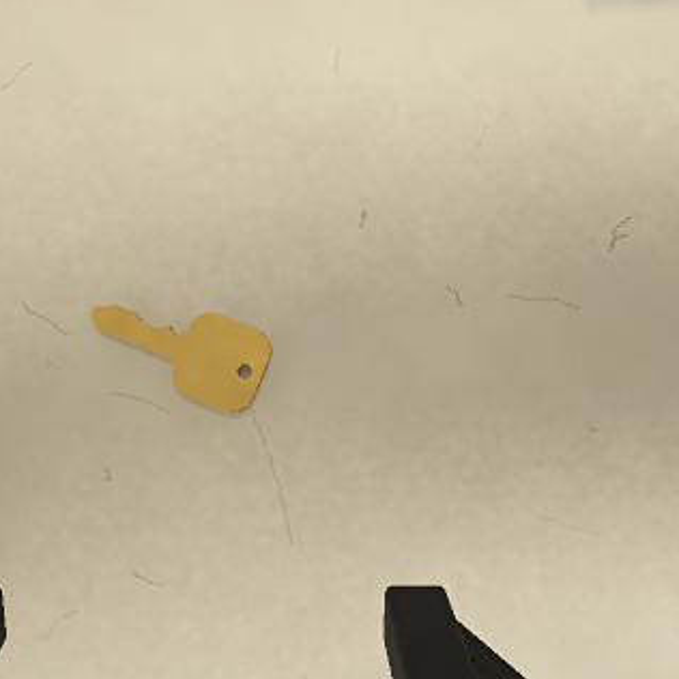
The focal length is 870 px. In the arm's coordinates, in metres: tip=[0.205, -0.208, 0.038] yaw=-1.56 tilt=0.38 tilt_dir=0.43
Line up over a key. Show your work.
Key: at (200, 353)
Spot straight below the gripper: (304, 526)
Gap right in the picture ≈ -0.028 m
Gap up in the picture ≈ 0.046 m
Picture right, in the arm's axes = (cos(yaw), sin(yaw)) = (cos(-1.56), sin(-1.56)) = (0.011, -1.000)
Picture up, in the arm's axes = (-sin(yaw), cos(yaw)) = (1.000, 0.011)
Move = gap right × picture right + gap up × picture up = -0.028 × (0.011, -1.000) + 0.046 × (1.000, 0.011) = (0.046, 0.029) m
Target = tip + move = (0.205, -0.208) + (0.046, 0.029) = (0.251, -0.179) m
Distance to move = √(0.046² + 0.029²) = 0.054 m
Lined up before moving (within 0.02 m)? 0.054 ≥ 0.02, so no
